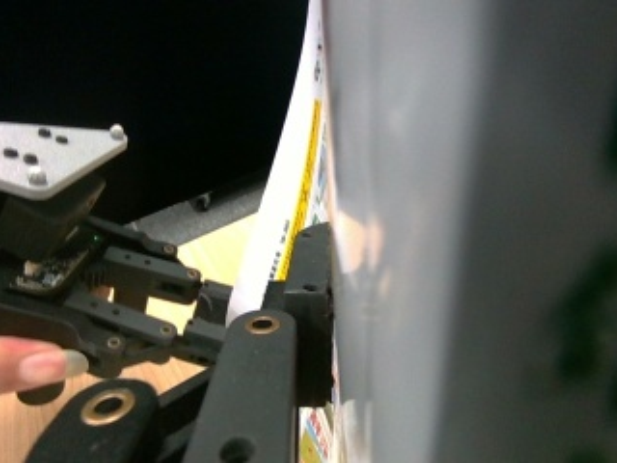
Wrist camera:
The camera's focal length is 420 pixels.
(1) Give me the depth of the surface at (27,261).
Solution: 18.7 cm
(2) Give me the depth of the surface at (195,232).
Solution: 147.4 cm
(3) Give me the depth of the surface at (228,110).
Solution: 133.4 cm
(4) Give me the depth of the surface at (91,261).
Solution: 21.3 cm
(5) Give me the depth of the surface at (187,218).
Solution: 155.2 cm
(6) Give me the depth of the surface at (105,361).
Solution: 18.5 cm
